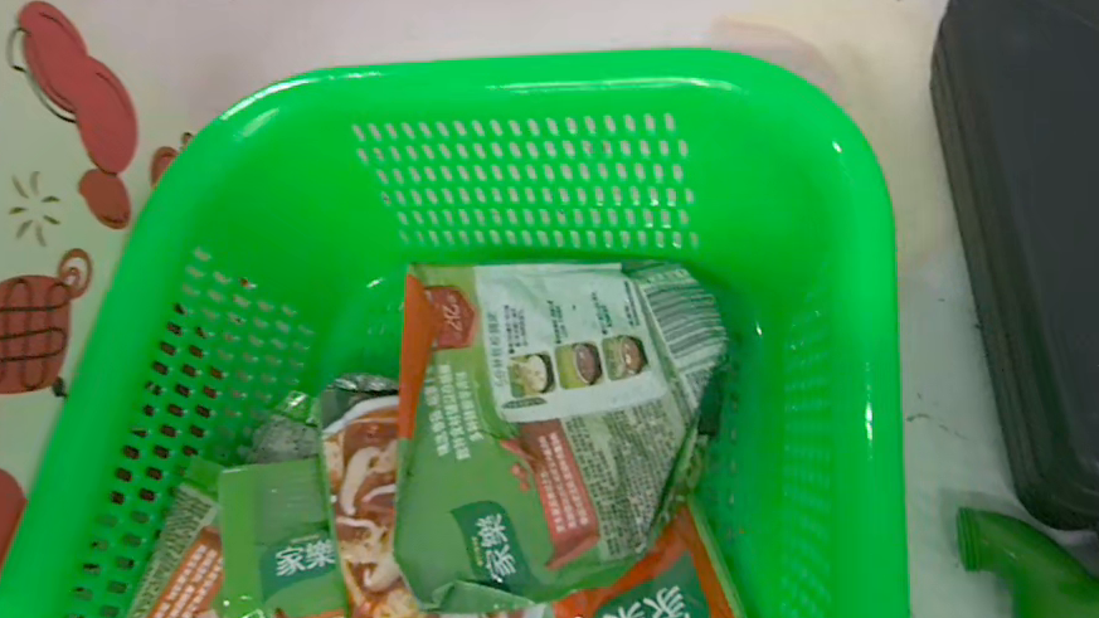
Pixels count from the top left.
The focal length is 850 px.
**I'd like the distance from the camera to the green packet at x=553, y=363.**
0.311 m

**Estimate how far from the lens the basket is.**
0.315 m

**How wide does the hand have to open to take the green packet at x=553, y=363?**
0.104 m

